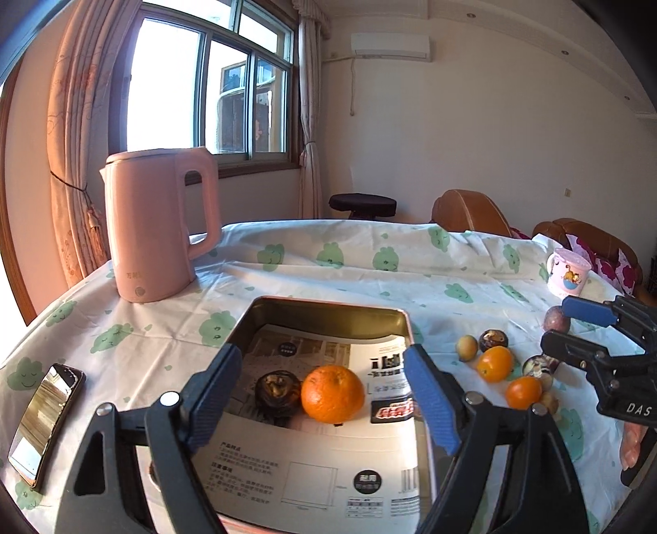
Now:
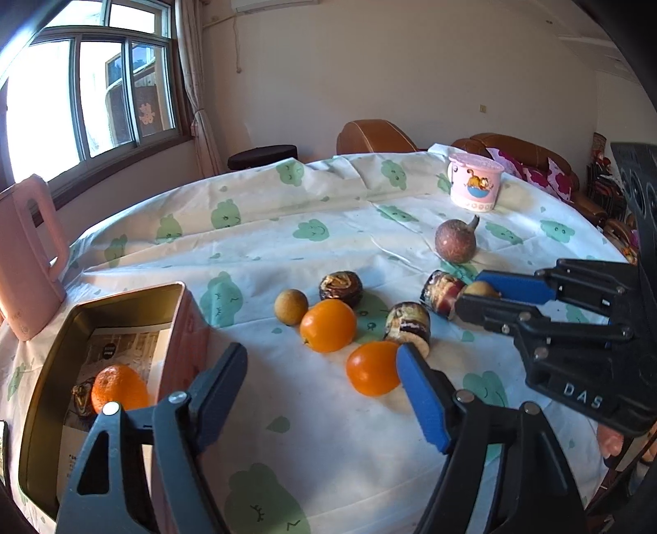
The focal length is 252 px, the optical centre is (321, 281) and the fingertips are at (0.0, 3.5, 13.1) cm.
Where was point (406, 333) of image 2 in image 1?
[545, 374]
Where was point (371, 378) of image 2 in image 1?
[524, 397]
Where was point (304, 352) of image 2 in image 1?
[475, 379]
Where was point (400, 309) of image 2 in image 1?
[535, 359]
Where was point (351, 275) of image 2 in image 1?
[502, 333]
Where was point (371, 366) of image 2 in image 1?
[525, 391]
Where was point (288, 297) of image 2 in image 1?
[470, 340]
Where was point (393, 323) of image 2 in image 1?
[534, 368]
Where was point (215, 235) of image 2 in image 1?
[379, 274]
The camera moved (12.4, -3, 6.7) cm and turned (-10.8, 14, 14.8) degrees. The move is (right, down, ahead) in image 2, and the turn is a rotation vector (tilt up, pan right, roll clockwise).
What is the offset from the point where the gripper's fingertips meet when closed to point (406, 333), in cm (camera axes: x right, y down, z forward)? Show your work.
Match in image 1: (545, 374)
Lens distortion: too large to triangulate
Estimated depth ≈ 14.6 cm
Right of the camera ≈ 5.2 cm
Down from the camera ≈ 3.2 cm
From the fingertips = (right, down, depth) − fingertips = (5.2, 3.2, 14.6) − (0.0, 3.5, 13.1) = (5.2, -0.3, 1.5) cm
Between the fingers? no
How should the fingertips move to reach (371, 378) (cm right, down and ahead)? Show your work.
Match in image 1: (524, 397)
Lens distortion: too large to triangulate
Estimated depth ≈ 12.9 cm
Right of the camera ≈ 2.8 cm
Down from the camera ≈ 5.3 cm
From the fingertips = (right, down, depth) − fingertips = (2.8, 5.3, 12.9) − (0.0, 3.5, 13.1) = (2.8, 1.8, -0.2) cm
Between the fingers? maybe
